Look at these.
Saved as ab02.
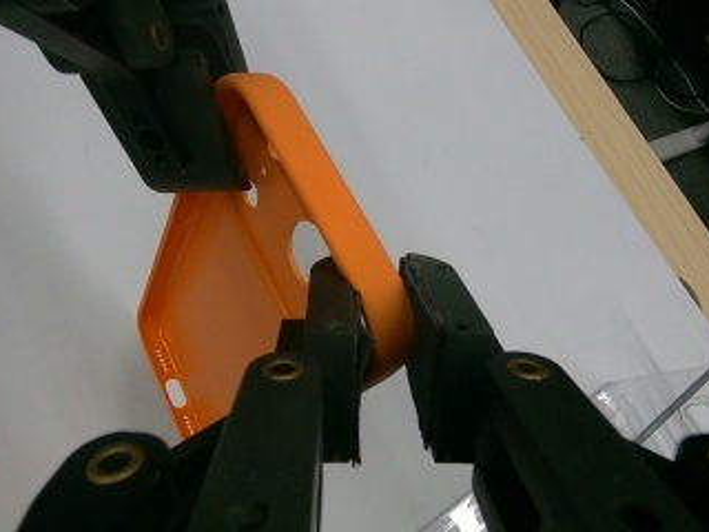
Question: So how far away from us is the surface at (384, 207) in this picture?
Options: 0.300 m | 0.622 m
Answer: 0.300 m

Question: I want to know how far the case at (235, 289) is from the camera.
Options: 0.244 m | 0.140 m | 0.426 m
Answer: 0.140 m

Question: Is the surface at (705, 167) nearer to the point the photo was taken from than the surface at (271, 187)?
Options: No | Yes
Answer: No

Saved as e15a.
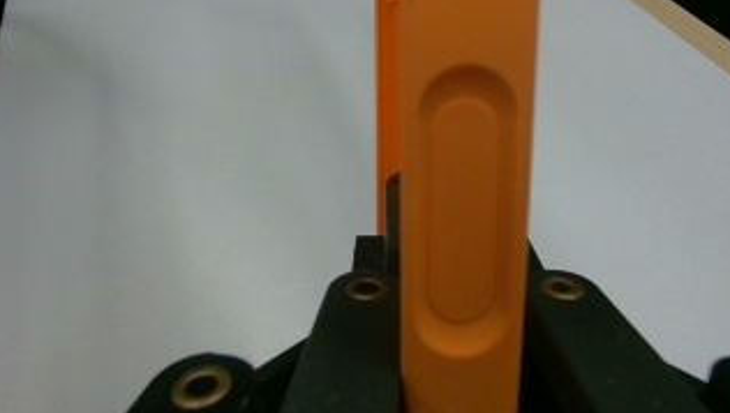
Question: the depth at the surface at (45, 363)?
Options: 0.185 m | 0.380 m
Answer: 0.185 m

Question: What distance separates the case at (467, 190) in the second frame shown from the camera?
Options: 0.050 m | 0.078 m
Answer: 0.050 m

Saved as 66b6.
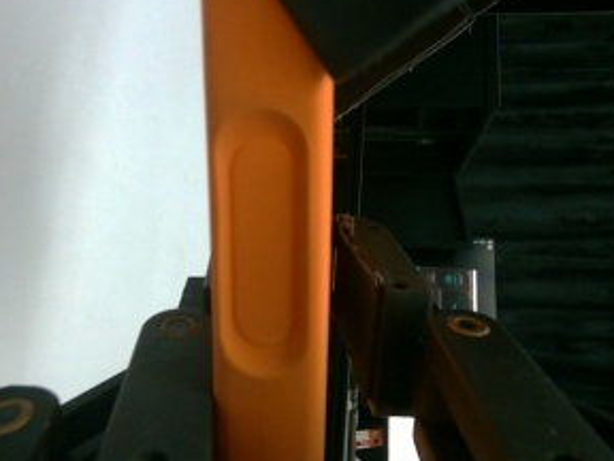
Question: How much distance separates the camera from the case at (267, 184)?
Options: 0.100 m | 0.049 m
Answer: 0.049 m

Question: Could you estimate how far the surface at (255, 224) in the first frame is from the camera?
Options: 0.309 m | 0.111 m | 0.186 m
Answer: 0.111 m

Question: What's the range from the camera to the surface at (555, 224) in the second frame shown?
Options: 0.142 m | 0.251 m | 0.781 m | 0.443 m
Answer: 0.251 m

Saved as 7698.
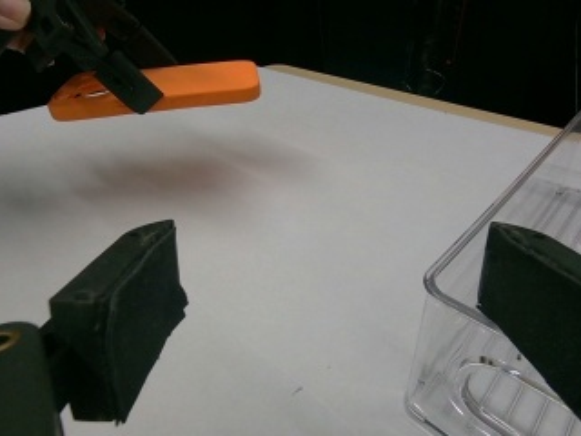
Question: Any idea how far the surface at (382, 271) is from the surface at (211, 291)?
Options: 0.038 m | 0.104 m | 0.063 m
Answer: 0.104 m

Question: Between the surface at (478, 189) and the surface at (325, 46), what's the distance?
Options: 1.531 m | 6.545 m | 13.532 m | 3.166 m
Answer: 1.531 m

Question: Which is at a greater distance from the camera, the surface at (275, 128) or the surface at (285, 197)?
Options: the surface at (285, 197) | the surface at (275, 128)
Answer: the surface at (275, 128)

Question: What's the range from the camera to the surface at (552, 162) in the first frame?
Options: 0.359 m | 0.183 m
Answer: 0.359 m

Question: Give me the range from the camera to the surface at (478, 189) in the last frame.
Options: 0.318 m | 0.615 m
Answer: 0.318 m

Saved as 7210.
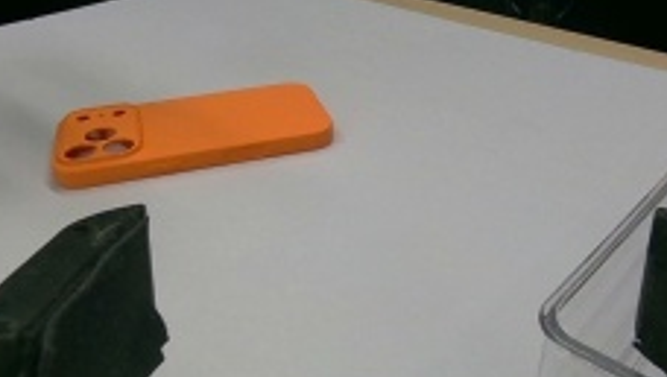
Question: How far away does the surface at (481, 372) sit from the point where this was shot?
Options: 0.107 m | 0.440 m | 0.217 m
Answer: 0.217 m

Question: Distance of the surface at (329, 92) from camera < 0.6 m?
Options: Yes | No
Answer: Yes

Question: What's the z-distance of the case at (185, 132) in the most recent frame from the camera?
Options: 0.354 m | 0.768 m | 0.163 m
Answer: 0.354 m

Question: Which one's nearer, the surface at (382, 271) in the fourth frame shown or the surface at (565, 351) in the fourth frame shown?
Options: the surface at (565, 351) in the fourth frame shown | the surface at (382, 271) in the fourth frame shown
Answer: the surface at (565, 351) in the fourth frame shown

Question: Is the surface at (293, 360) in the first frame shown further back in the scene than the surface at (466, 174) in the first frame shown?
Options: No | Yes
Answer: No

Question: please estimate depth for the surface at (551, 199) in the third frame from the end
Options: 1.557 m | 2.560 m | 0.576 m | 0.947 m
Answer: 2.560 m

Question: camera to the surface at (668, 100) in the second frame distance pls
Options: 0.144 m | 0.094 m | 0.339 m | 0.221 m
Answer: 0.339 m

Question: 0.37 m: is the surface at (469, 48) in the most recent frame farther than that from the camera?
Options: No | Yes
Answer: Yes

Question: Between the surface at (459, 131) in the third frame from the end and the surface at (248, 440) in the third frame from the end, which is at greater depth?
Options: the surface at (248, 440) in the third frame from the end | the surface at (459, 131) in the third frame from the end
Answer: the surface at (459, 131) in the third frame from the end

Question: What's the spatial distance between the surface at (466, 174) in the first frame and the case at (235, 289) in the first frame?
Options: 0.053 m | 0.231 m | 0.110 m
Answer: 0.231 m

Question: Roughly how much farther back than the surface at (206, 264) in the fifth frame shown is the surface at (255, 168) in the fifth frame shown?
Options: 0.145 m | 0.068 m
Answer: 0.068 m

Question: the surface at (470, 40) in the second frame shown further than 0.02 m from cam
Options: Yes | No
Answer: Yes

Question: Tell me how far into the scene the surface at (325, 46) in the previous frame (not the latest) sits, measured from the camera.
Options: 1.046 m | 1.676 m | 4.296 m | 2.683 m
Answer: 1.676 m

